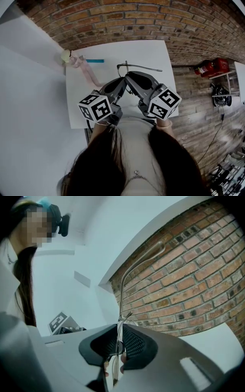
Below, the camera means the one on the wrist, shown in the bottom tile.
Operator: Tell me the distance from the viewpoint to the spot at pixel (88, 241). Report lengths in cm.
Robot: Its depth is about 68.2cm.
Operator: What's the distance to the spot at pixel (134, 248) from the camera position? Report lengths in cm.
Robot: Looks like 35.7cm.
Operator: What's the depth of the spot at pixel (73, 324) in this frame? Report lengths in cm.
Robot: 12.0cm from the camera.
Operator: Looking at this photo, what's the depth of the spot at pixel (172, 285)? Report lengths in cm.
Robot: I'd estimate 29.5cm.
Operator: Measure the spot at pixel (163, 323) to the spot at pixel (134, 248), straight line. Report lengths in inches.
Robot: Estimated: 21.7in.
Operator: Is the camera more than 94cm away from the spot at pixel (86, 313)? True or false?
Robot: false
